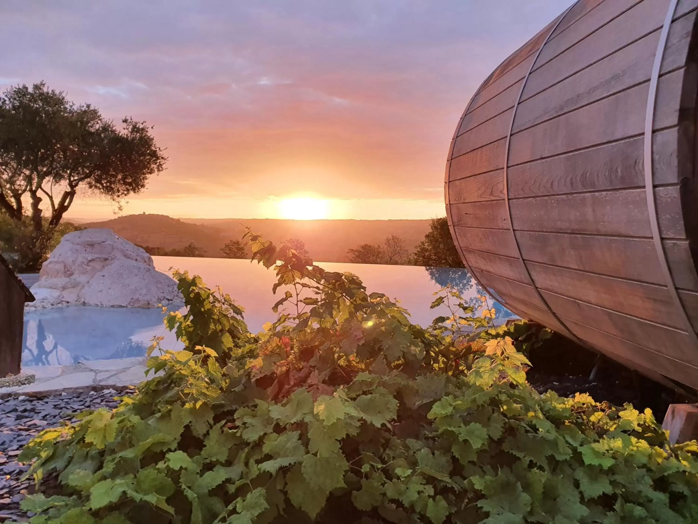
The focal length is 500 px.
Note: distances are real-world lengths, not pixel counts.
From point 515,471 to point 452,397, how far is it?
1.11 ft

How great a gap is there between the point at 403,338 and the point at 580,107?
117 cm

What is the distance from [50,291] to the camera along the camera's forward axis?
37.1ft

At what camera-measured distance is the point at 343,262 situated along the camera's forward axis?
53.8 feet

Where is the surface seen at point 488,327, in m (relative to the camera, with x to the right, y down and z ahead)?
(1.07, 0.50, 3.85)

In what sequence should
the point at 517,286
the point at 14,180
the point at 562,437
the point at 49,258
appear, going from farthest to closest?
the point at 14,180, the point at 49,258, the point at 517,286, the point at 562,437

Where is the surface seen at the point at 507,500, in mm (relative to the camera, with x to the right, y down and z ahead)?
(539, 808, 1705)

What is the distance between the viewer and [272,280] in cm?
1270

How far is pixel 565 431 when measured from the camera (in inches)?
81.9

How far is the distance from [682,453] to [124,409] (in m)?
2.45

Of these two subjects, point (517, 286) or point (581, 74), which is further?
point (517, 286)

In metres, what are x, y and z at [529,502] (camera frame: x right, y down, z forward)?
(0.60, 0.79, 1.66)

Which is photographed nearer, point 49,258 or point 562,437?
point 562,437

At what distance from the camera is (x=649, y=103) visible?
1619 mm

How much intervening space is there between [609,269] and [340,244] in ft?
47.8

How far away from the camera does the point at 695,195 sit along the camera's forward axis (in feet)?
5.03

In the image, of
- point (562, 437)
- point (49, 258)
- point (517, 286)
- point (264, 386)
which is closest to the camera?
point (562, 437)

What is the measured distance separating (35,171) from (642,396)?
15.6 metres

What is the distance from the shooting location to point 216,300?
3.15 metres

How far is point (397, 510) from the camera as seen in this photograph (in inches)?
67.3

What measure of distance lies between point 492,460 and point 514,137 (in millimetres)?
1505

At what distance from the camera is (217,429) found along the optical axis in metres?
1.99
